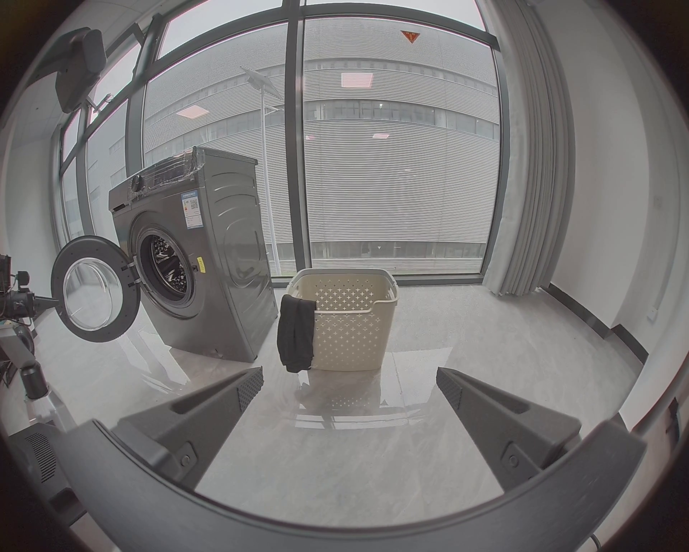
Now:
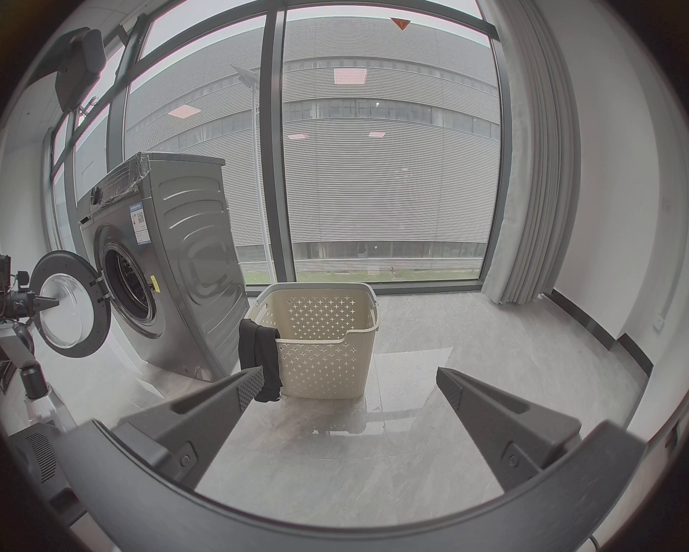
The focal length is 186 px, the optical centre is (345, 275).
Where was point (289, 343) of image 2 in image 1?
[324, 314]
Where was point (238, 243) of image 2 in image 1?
hidden
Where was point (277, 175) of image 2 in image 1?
[299, 175]
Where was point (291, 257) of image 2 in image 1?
[309, 252]
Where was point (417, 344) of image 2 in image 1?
[426, 326]
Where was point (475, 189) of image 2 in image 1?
[476, 190]
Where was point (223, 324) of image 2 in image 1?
[254, 307]
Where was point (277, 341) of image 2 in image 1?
[315, 312]
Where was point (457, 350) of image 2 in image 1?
[461, 333]
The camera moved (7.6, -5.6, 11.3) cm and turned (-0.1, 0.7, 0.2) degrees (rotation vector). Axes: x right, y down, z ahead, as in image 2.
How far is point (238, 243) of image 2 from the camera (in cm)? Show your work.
Match in image 1: hidden, so can't triangulate
Depth ≈ 113.8 cm
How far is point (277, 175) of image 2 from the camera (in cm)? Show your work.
Match in image 1: (299, 175)
Lens distortion: too large to triangulate
Depth ≈ 89.0 cm
